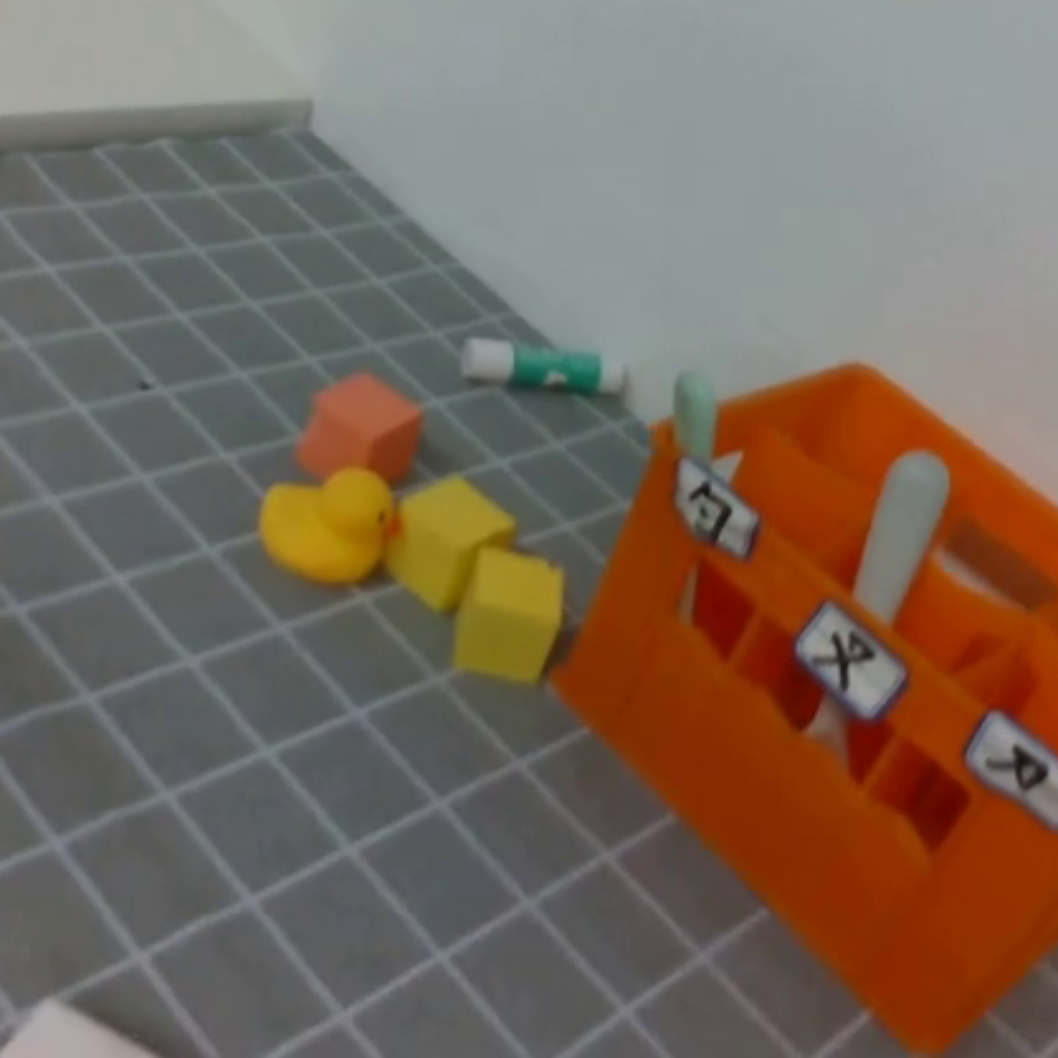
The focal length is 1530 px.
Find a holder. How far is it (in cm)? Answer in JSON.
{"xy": [821, 818], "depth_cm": 52.2}
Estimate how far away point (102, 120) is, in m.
0.833
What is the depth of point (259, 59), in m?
0.943
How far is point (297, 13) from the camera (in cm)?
91.9
